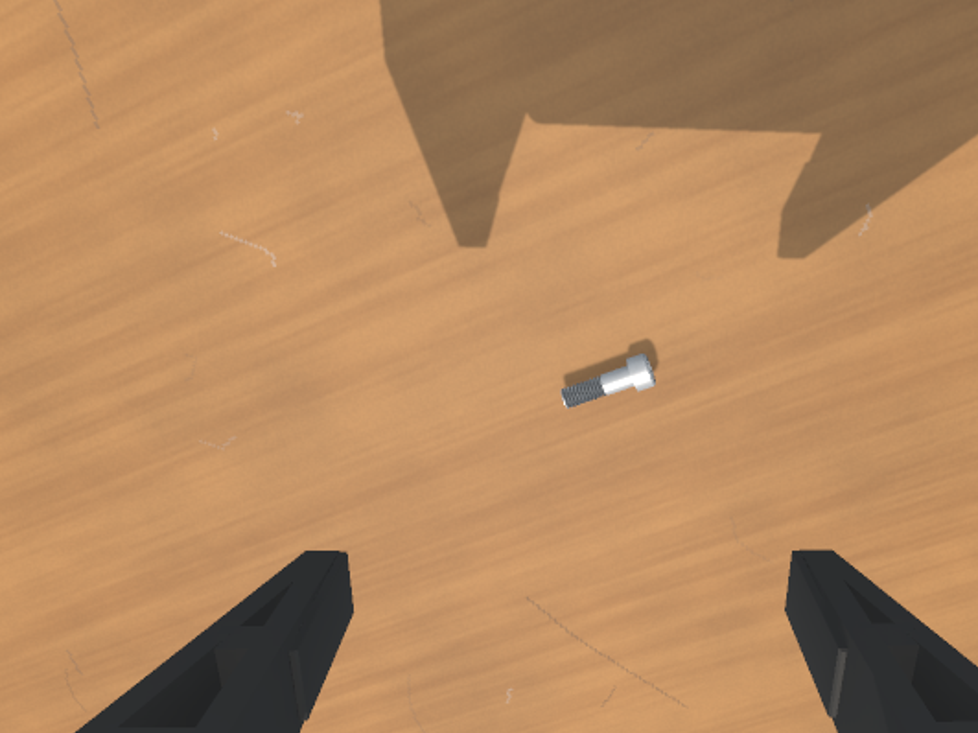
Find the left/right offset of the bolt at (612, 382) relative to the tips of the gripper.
Probably 0.9 centimetres to the right.
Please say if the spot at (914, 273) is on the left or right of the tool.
Right, judging by the image.
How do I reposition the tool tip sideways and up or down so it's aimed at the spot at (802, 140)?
Needs 4.7 centimetres to the right and 5.5 centimetres up to point at the spot at (802, 140).
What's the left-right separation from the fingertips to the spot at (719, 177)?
Roughly 3.1 centimetres to the right.
